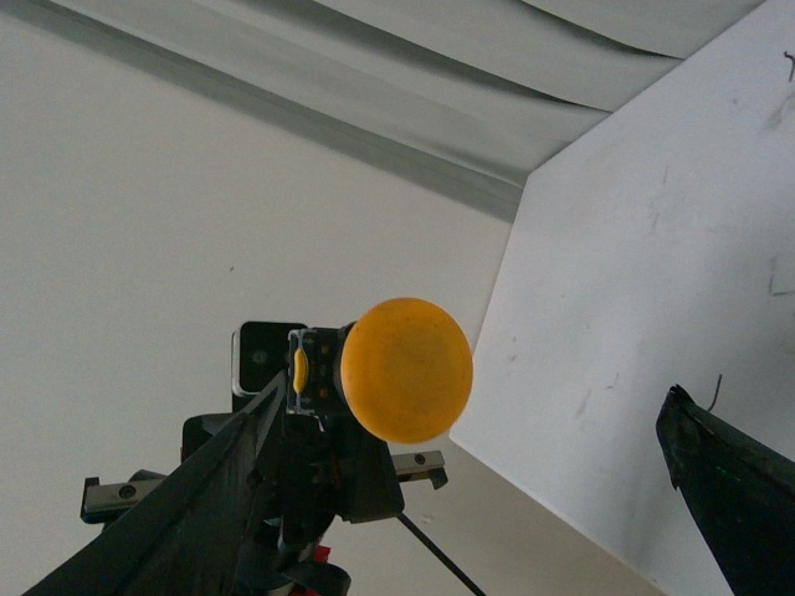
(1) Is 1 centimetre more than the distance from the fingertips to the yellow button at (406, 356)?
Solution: no
